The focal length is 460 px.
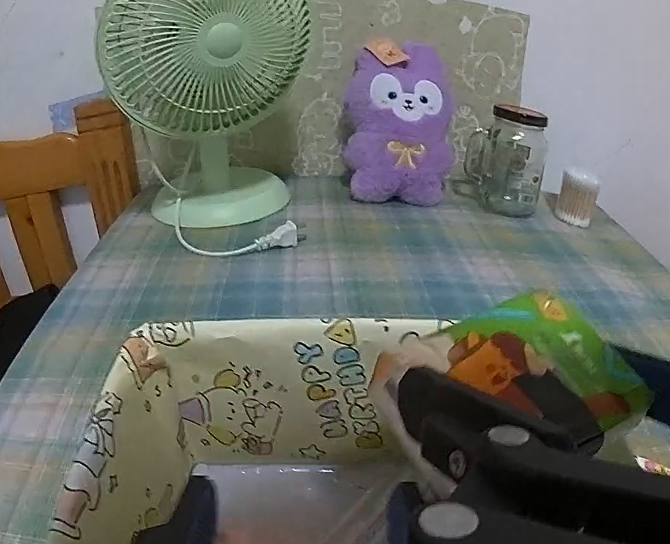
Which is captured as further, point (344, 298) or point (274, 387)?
point (344, 298)

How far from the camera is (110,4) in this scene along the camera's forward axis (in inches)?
12.65

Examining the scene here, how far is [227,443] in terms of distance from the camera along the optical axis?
0.686 feet

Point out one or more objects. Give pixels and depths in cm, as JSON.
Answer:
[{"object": "checked table", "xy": [368, 273], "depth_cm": 42.2}, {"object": "open yellow cartoon-print box", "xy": [263, 386], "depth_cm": 19.4}]

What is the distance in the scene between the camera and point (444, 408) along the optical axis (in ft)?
0.315

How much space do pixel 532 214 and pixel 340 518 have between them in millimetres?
509

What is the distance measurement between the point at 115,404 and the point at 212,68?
1.092ft

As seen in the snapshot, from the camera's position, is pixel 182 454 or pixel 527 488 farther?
pixel 182 454

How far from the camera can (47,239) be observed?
2.102 ft

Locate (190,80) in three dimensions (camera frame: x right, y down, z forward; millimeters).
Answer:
(-124, -179, 382)

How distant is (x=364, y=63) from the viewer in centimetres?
55.3

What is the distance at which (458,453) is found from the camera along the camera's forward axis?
79mm

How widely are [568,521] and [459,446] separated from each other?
2.6cm

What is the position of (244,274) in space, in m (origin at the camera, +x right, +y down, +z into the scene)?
(-0.081, 0.001, 0.413)

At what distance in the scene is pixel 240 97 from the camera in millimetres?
425

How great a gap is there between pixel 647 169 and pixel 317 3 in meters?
0.588

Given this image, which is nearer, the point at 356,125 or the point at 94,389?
the point at 94,389

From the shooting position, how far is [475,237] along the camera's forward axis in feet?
1.670
